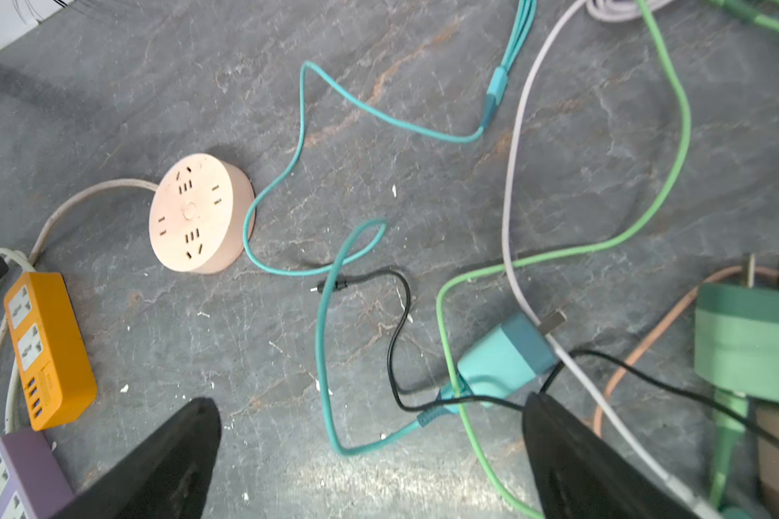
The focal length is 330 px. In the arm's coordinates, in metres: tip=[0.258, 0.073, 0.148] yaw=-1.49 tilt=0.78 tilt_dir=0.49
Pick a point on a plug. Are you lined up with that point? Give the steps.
Plug: at (24, 487)
Going straight down, the gripper lands at: (444, 351)
Gap right in the image ≈ -0.392 m
Gap up in the image ≈ -0.125 m
Image right, in the arm's axes = (cos(yaw), sin(yaw)) = (cos(-1.49), sin(-1.49)) = (0.081, -0.997)
Image up, in the arm's axes = (-sin(yaw), cos(yaw)) = (0.997, 0.081)
Move = gap right × image right + gap up × image up = -0.392 × (0.081, -0.997) + (-0.125) × (0.997, 0.081) = (-0.156, 0.381) m
New position = tip + move = (0.258, 0.073) + (-0.156, 0.381) = (0.102, 0.454) m
Distance to move = √((-0.156)² + 0.381²) = 0.412 m
Lined up (within 0.02 m)? 0.412 ≥ 0.02, so no
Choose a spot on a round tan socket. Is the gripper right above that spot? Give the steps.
Round tan socket: at (203, 197)
Going straight down, the gripper lands at: (444, 351)
Gap right in the image ≈ -0.197 m
Gap up in the image ≈ 0.116 m
Image right, in the arm's axes = (cos(yaw), sin(yaw)) = (cos(-1.49), sin(-1.49)) = (0.081, -0.997)
Image up, in the arm's axes = (-sin(yaw), cos(yaw)) = (0.997, 0.081)
Move = gap right × image right + gap up × image up = -0.197 × (0.081, -0.997) + 0.116 × (0.997, 0.081) = (0.100, 0.206) m
New position = tip + move = (0.258, 0.073) + (0.100, 0.206) = (0.358, 0.279) m
Distance to move = √(0.100² + 0.206²) = 0.229 m
Lined up (within 0.02 m)? 0.229 ≥ 0.02, so no
